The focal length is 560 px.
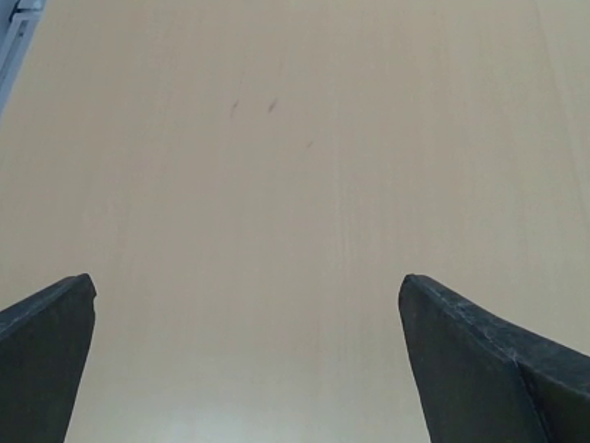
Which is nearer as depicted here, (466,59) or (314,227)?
(314,227)

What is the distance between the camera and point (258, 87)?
51.6 centimetres

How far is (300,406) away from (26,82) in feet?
1.299

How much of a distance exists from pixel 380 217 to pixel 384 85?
0.456ft

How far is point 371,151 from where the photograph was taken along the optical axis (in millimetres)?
477

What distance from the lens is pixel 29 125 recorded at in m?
0.500

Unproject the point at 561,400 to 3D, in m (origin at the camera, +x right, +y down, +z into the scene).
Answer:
(0.034, 0.023, 0.072)

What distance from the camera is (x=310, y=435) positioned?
1.200ft

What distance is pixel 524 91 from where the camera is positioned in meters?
0.508

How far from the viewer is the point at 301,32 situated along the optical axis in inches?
21.68

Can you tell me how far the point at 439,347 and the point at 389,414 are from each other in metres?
0.271

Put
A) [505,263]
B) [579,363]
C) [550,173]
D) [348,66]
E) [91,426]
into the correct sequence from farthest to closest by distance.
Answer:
[348,66] → [550,173] → [505,263] → [91,426] → [579,363]

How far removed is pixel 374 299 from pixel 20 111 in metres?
0.363

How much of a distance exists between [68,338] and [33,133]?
423mm

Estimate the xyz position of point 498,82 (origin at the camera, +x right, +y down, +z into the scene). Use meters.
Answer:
(0.182, -0.125, 0.513)

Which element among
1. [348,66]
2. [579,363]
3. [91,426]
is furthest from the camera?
[348,66]

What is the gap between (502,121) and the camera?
1.612 feet

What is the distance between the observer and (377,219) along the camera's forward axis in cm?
44.5

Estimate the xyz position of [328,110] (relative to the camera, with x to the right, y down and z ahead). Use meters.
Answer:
(0.030, -0.098, 0.501)

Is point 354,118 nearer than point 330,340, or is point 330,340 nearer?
point 330,340

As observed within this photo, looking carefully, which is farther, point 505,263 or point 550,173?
point 550,173

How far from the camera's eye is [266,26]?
1.822ft

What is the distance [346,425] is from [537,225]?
0.701 ft
